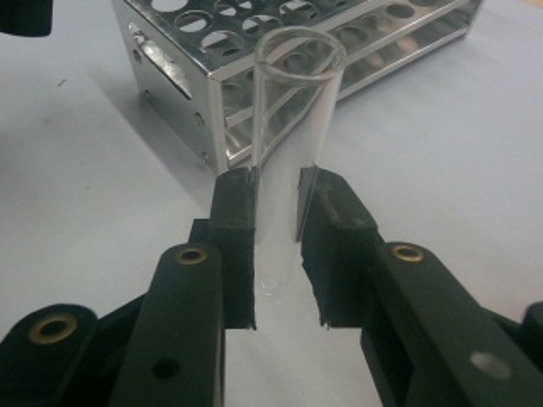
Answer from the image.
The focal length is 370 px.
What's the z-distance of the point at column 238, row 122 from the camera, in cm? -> The depth is 19.1 centimetres.
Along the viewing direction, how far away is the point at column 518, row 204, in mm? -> Roughly 214 millimetres from the viewpoint.
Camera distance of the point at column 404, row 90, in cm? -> The camera is 26.8 centimetres from the point at column 404, row 90.
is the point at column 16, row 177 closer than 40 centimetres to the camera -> Yes
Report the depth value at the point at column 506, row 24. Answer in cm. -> It's roughly 32.2 centimetres from the lens.
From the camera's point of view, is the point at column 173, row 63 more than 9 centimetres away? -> Yes
